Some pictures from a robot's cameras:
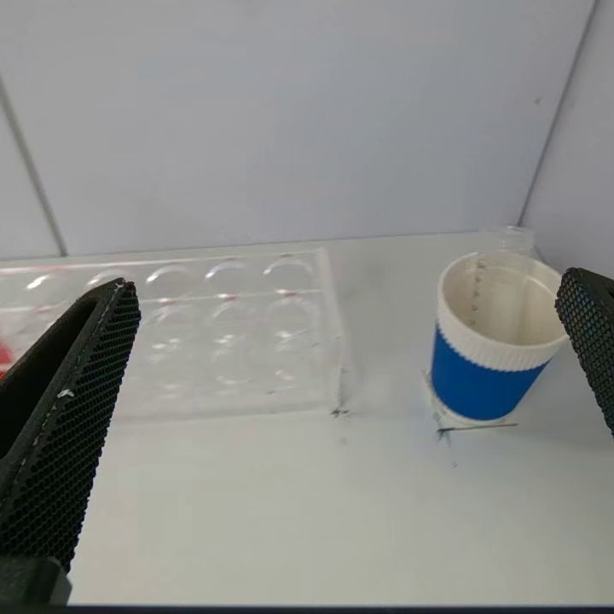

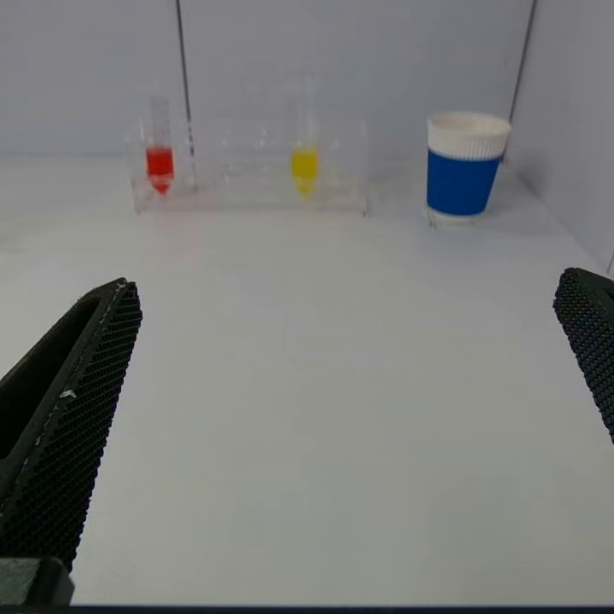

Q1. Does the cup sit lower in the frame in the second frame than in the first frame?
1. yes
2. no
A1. 2

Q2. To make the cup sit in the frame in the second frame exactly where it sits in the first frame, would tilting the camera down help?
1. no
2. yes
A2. 1

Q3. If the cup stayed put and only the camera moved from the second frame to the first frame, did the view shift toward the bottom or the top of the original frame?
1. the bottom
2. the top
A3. 2

